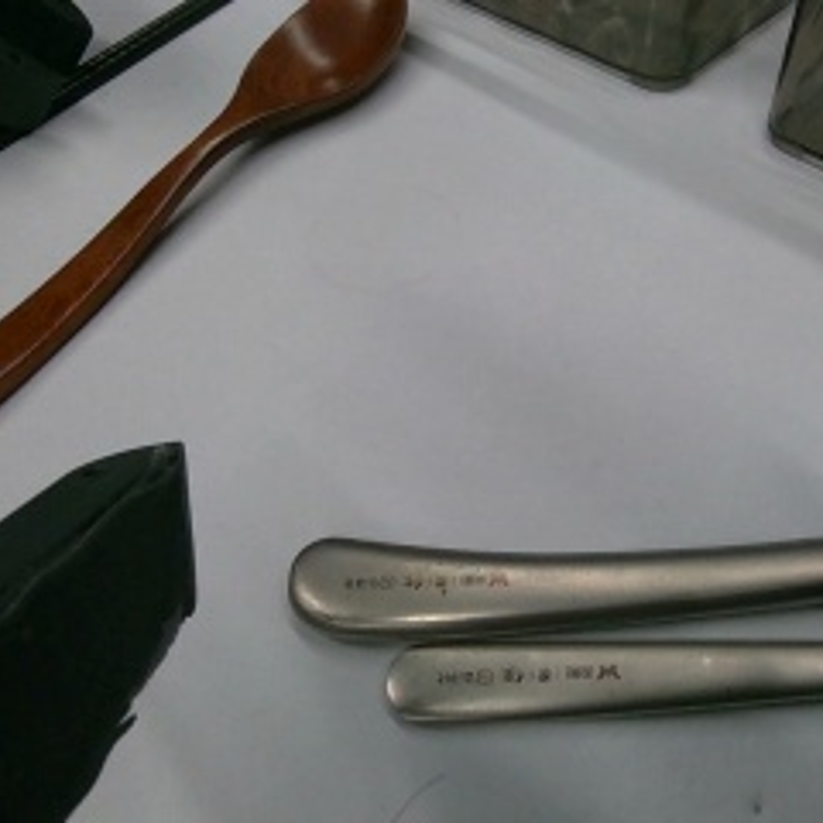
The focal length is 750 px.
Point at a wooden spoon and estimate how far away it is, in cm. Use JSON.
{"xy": [324, 60], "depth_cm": 21.8}
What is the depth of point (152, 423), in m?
0.165
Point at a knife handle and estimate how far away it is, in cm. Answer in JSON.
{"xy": [516, 680], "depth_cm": 12.7}
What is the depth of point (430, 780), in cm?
12.1
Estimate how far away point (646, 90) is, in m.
0.217
